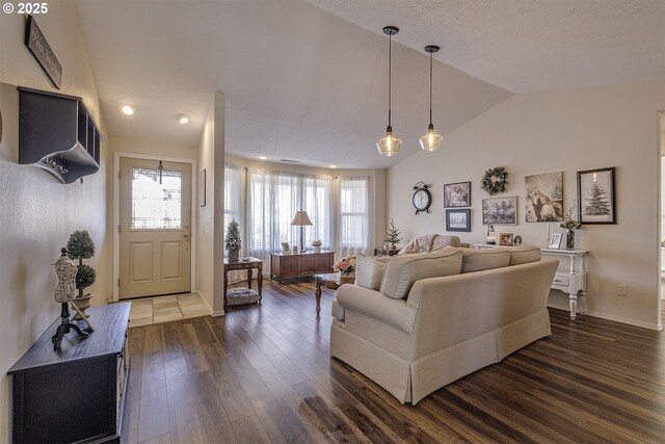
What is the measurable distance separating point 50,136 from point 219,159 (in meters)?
2.22

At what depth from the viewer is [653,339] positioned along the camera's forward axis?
10.1ft

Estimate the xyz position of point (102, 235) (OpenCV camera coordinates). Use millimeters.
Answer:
(-2844, 167, 3730)

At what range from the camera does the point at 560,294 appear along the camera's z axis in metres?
4.16

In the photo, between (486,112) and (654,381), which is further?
(486,112)

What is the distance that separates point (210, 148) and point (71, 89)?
1656mm

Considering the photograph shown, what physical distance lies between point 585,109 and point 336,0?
3566 mm

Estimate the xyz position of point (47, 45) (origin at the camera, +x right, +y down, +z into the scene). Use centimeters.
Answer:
(-161, -100, 170)

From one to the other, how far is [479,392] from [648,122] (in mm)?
3674

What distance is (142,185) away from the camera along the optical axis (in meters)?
4.52

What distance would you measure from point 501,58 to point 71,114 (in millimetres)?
3660

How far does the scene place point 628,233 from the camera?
11.6 ft

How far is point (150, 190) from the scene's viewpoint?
15.0ft

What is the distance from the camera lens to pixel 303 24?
286 centimetres

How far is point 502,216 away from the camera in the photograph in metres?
4.76

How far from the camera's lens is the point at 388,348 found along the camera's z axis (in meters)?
2.13

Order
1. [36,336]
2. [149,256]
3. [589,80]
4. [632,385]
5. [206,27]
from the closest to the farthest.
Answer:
1. [36,336]
2. [632,385]
3. [206,27]
4. [589,80]
5. [149,256]

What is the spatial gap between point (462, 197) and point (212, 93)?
4.26 m

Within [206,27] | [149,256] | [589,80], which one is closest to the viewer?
[206,27]

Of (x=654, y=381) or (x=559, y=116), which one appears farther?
(x=559, y=116)

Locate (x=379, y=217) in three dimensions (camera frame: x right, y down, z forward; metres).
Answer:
(1.12, -0.10, 7.12)

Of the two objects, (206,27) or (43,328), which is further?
(206,27)

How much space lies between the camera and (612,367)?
2.46 m
